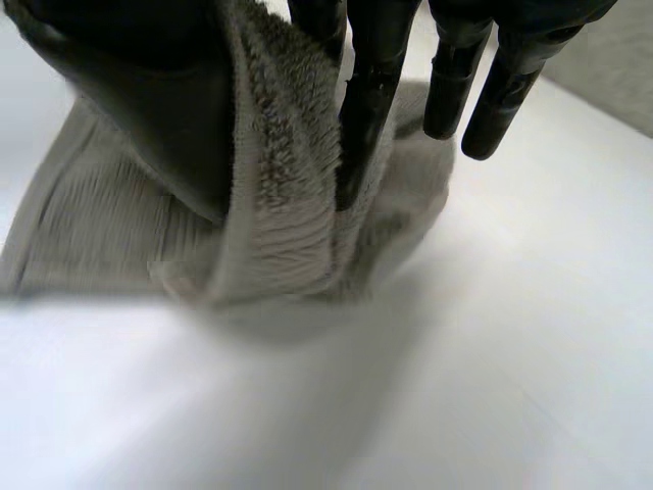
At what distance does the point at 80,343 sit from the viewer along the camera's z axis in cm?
24.0

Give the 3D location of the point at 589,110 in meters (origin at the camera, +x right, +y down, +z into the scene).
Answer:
(0.368, -0.181, 0.550)

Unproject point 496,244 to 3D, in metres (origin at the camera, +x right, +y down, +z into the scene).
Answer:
(0.147, 0.002, 0.340)

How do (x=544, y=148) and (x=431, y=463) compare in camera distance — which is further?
(x=544, y=148)

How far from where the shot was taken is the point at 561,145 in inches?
17.80

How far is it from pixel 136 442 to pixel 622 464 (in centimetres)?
30.1

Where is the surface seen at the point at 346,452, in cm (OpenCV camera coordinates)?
(1.4, 12.3, 23.4)

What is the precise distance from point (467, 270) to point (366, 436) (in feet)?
0.503

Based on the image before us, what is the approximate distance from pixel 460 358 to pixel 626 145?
409 millimetres

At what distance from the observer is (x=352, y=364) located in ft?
0.867

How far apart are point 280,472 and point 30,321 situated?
175 mm

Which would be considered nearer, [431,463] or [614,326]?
[431,463]

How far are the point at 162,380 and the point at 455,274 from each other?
0.222 meters

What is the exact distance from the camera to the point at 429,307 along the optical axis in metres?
0.297

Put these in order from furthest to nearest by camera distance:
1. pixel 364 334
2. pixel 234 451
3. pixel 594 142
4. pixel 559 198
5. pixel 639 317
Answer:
pixel 594 142, pixel 559 198, pixel 639 317, pixel 364 334, pixel 234 451

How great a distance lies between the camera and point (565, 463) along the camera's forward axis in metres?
0.253

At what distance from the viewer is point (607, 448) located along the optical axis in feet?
0.865

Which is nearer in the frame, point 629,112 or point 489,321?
point 489,321

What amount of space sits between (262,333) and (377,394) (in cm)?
8.3

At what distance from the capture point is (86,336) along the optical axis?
242 mm

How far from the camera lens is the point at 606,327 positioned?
1.045 ft

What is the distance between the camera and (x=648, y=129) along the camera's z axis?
548 millimetres

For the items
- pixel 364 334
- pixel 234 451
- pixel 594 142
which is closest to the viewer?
pixel 234 451
